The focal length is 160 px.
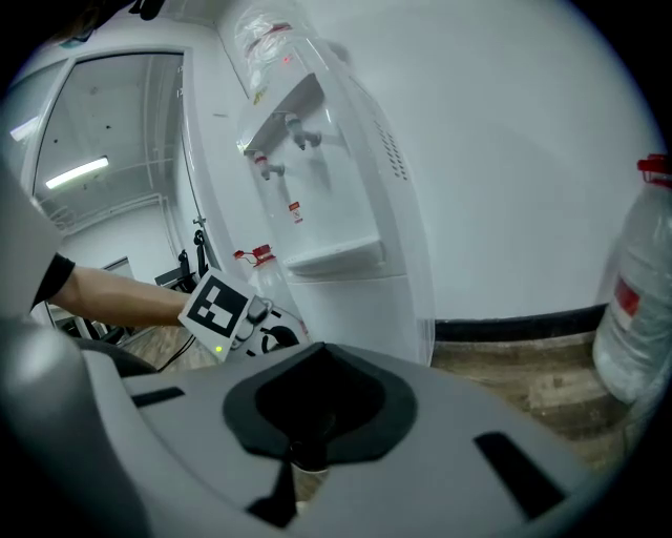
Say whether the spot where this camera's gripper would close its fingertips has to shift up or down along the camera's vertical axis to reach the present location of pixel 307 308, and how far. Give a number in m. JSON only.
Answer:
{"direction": "down", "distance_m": 0.040}

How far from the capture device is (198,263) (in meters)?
1.846

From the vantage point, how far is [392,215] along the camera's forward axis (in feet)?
0.624

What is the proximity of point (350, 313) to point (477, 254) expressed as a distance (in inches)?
14.36

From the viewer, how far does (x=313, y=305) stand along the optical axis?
343 mm

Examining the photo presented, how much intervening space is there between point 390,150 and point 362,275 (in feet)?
0.792

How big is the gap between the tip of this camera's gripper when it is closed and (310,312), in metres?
0.263

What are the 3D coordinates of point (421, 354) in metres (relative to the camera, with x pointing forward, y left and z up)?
(0.272, -0.183, -0.173)

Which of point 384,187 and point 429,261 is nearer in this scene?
point 384,187

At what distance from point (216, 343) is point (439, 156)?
538 millimetres

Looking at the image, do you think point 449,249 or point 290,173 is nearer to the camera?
point 290,173

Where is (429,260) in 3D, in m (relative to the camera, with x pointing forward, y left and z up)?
(0.406, -0.280, 0.025)

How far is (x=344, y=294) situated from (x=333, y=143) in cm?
24.7

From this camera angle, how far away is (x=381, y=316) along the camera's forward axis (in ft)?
0.820

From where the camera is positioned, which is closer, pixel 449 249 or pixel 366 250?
pixel 366 250

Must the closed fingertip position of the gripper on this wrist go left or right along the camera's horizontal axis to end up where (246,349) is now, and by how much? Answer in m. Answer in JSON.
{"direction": "left", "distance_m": 0.100}

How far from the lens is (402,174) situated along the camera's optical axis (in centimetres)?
28.4

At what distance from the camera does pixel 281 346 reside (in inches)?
8.80

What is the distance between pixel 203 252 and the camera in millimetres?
1820

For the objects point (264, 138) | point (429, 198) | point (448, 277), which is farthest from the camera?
point (448, 277)

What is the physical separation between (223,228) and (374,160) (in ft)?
2.409

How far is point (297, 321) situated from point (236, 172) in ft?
2.741

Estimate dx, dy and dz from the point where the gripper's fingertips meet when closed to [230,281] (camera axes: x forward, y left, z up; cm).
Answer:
(5.5, 10.6, 3.9)

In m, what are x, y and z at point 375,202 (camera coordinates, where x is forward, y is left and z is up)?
(0.194, -0.058, 0.087)

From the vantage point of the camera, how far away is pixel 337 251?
229 mm

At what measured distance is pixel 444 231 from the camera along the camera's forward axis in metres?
0.357

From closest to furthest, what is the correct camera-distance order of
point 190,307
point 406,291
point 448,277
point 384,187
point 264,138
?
point 190,307
point 384,187
point 406,291
point 264,138
point 448,277
